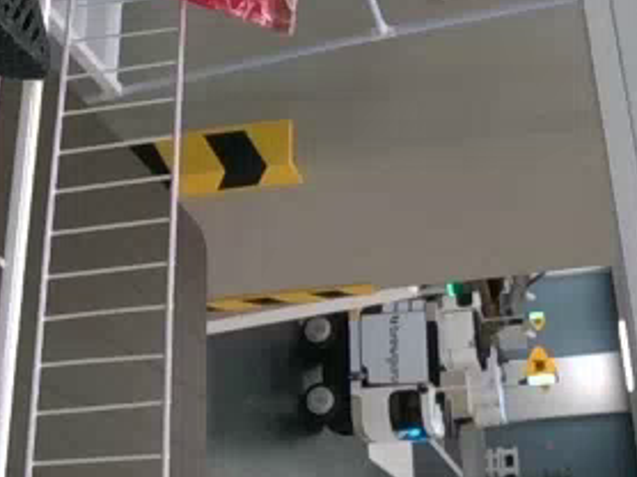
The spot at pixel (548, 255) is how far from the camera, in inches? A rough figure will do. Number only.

83

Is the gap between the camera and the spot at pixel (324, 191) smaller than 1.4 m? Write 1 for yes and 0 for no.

0

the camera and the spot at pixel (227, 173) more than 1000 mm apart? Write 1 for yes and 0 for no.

1

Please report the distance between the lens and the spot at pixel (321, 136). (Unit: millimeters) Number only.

1720

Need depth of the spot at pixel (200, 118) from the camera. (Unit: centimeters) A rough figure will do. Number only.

181

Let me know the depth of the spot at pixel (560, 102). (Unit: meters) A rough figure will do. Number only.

1.61

